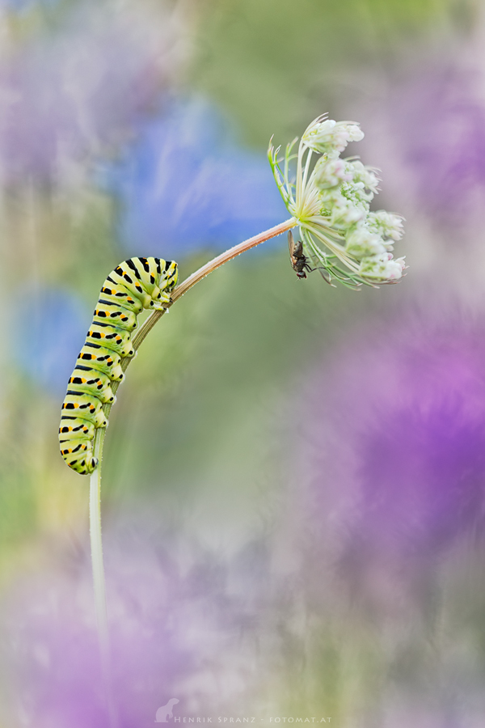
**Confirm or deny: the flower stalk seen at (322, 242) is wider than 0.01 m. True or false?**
True.

